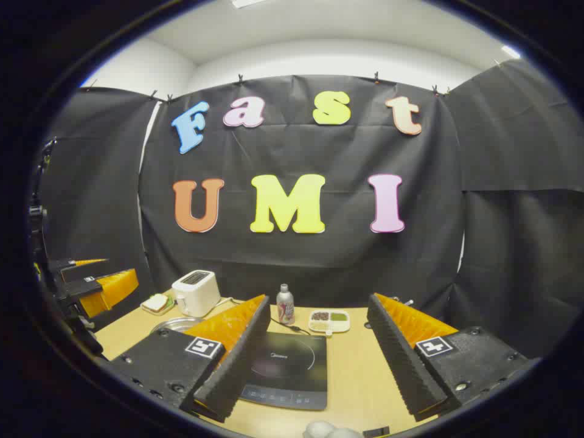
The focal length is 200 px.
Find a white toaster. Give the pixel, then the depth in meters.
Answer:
(197, 292), 0.677 meters

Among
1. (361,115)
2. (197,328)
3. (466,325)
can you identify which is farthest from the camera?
(361,115)

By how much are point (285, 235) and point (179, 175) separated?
0.75 m

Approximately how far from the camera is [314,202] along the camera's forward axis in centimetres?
91.1

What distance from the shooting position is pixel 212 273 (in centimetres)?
84.2

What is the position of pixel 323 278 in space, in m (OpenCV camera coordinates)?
(0.146, 0.318, 0.888)

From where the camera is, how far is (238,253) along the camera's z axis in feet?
3.10

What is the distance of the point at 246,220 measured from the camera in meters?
0.95

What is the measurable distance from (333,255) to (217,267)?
1.968 feet

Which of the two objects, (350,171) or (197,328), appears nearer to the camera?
(197,328)

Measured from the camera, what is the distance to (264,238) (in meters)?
0.93

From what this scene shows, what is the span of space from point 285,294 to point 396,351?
643mm

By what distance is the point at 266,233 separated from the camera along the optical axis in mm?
934

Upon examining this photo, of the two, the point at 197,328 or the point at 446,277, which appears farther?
the point at 446,277

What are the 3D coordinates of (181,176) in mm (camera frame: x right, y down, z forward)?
(-659, -285, 1010)

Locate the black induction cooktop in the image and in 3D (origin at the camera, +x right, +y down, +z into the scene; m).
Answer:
[289,368], at (-0.025, 0.438, 0.370)

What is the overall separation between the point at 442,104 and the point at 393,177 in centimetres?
71.4

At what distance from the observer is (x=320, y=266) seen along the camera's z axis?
88.9cm

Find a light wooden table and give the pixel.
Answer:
(351,378)

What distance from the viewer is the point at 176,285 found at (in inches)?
26.04
